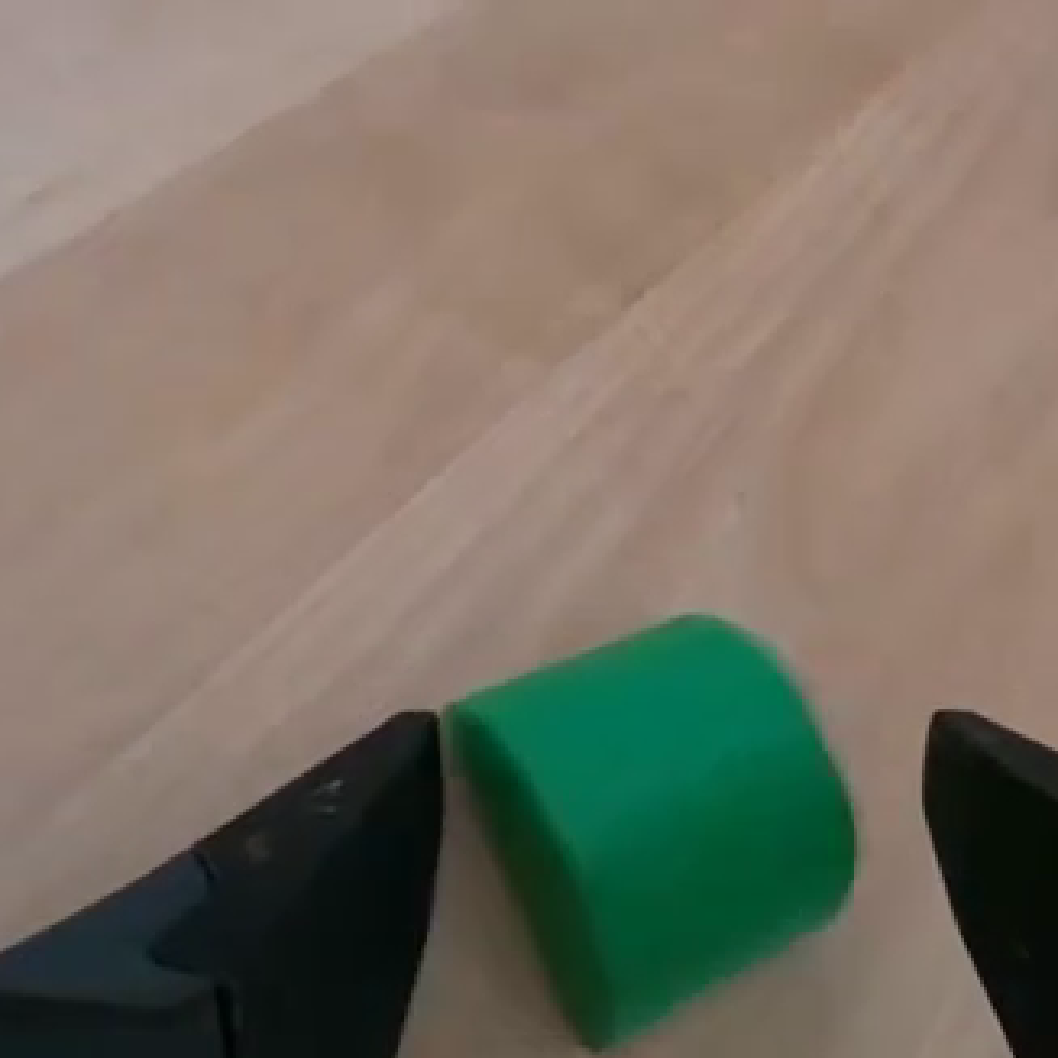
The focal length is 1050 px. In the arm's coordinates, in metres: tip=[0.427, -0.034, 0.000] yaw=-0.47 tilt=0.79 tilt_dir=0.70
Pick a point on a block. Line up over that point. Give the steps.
Block: at (661, 820)
Where the gripper would land: (674, 775)
Error right in the image ≈ -0.007 m
Error up in the image ≈ -0.007 m
Image right, in the arm's axes = (cos(yaw), sin(yaw)) = (cos(-0.47), sin(-0.47)) = (0.892, -0.453)
Image up, in the arm's axes = (-sin(yaw), cos(yaw)) = (0.453, 0.892)
Move = error right × image right + error up × image up = -0.007 × (0.892, -0.453) + (-0.007) × (0.453, 0.892) = (-0.009, -0.003) m
Target = tip + move = (0.427, -0.034) + (-0.009, -0.003) = (0.418, -0.037) m
Distance to move = √((-0.009)² + (-0.003)²) = 0.009 m
Lined up before the move (within 0.02 m)? 0.009 < 0.02, so yes
